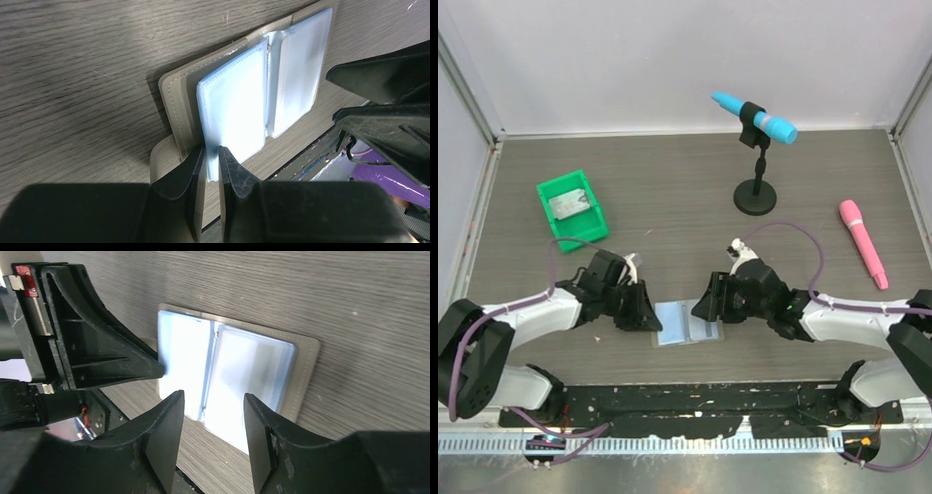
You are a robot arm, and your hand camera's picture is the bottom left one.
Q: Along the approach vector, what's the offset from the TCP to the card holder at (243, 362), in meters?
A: 0.030 meters ahead.
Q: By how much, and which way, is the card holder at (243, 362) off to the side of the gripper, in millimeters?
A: 24 millimeters to the right.
